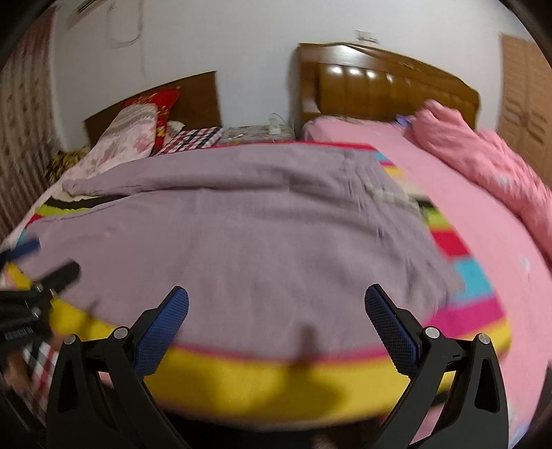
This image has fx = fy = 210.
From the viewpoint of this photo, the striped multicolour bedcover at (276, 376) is 5.0 inches away.
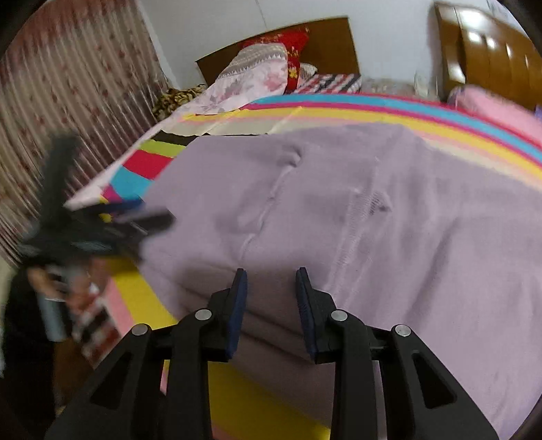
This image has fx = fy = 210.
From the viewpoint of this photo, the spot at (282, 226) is 6.0 inches away.
